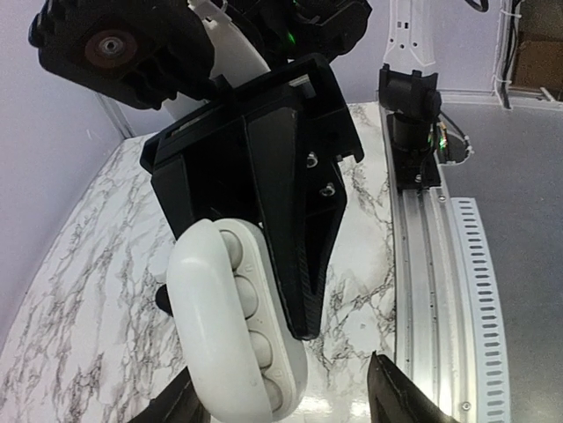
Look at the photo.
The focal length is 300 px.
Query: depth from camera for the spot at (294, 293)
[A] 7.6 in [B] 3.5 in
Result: B
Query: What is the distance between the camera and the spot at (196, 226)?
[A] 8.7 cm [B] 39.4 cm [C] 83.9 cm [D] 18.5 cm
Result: A
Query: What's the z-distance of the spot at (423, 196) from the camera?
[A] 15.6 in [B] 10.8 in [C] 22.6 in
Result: A
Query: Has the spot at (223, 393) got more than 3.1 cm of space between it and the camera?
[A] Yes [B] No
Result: A
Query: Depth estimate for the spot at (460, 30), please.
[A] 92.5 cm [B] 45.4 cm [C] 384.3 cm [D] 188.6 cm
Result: B
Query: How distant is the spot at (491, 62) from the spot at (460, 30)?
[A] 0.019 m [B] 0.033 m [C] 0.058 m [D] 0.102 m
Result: D
